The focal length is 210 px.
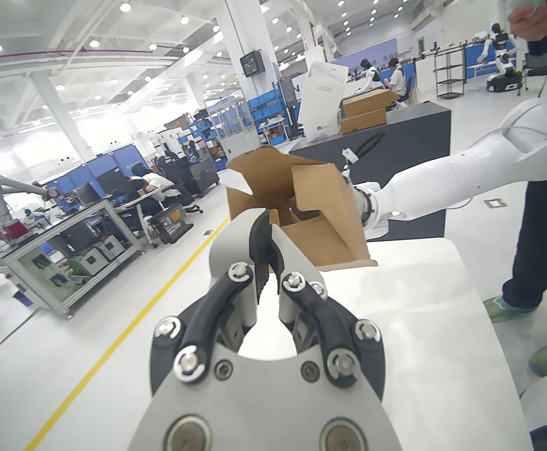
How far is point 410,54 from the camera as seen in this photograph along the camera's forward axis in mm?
5814

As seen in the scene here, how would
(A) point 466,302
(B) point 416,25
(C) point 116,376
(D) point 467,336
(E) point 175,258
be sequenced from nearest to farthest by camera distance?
(D) point 467,336 < (A) point 466,302 < (C) point 116,376 < (E) point 175,258 < (B) point 416,25

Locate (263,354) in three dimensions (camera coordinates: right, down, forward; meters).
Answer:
(-0.009, 0.291, 0.466)

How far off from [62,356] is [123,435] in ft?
4.09

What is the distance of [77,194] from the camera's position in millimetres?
3137

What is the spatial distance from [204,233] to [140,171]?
212.1 centimetres

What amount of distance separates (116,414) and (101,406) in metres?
0.17

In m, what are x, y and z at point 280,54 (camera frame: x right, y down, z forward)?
(0.466, -6.013, 6.783)

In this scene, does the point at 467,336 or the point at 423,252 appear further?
the point at 423,252

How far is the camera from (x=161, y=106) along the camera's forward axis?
7186 millimetres

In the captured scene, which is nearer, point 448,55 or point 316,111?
point 316,111

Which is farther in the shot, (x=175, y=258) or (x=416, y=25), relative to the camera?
(x=416, y=25)

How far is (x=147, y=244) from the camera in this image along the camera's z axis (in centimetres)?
308.3

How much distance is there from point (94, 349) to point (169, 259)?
114.6cm

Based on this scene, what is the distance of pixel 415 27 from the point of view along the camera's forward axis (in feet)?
18.05

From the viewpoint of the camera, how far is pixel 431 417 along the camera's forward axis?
10.93 inches

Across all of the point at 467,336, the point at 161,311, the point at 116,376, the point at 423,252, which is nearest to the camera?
the point at 467,336

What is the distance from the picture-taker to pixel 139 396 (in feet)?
3.83

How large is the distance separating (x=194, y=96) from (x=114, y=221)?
647.3 centimetres

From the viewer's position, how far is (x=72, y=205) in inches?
108.20

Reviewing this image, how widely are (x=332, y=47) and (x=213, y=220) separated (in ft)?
23.75

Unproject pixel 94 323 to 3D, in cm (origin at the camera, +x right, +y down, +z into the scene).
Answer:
(-172.0, 94.6, 192.8)

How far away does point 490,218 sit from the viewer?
1.36m
